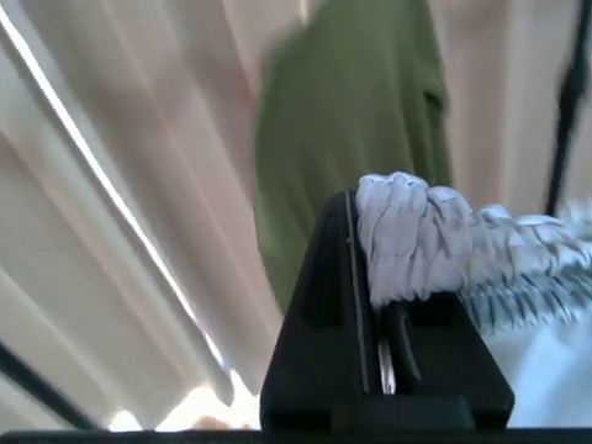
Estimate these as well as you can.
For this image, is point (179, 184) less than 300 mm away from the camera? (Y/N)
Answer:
N
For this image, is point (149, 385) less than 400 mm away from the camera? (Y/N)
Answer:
N
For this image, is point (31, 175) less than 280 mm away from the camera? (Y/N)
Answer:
N
